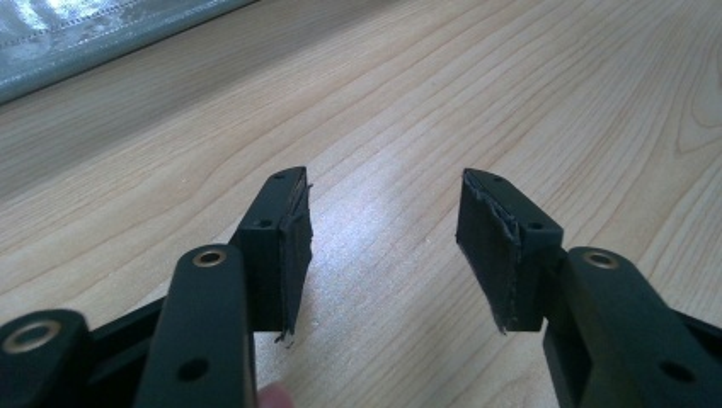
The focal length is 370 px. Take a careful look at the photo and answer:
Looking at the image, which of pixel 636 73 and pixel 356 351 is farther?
pixel 636 73

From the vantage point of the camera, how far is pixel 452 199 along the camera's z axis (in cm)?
14.8

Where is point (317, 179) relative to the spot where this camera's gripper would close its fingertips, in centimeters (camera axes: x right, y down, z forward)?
(-2.2, -0.5, 3.7)

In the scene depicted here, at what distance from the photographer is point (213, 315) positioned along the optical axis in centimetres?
5.9

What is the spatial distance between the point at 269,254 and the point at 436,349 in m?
0.070

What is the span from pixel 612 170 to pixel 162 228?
0.615 feet

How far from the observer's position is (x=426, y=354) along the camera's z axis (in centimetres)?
11.7

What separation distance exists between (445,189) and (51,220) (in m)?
0.142

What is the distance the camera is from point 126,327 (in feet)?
0.217

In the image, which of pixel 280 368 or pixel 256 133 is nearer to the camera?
pixel 280 368

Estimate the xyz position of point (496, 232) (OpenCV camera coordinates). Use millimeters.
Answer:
(31, 6, 85)

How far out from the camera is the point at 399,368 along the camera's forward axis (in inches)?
4.50

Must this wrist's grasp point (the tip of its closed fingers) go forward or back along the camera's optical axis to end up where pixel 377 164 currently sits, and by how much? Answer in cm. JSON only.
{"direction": "forward", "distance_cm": 4.4}

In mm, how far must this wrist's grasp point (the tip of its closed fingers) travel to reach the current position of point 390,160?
48

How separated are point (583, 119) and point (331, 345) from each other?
0.159 m

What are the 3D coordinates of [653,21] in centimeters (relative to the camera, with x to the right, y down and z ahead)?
(18.4, -11.6, 23.2)

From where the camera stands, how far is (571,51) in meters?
0.206

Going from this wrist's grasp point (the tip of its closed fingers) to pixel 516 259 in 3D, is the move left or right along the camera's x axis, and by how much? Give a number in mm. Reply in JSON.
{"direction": "right", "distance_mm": 28}

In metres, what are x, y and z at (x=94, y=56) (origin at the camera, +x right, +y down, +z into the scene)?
(-0.115, -0.064, 0.158)

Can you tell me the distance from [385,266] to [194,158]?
0.276 feet

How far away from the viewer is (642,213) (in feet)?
0.509

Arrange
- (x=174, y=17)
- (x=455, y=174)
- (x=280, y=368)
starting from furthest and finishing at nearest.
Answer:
1. (x=174, y=17)
2. (x=455, y=174)
3. (x=280, y=368)

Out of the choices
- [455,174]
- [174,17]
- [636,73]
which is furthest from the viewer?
[636,73]

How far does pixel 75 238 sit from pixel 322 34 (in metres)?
0.140

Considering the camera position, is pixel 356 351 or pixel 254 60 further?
pixel 254 60

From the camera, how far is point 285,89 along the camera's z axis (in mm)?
167

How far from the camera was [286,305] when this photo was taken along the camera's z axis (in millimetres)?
81
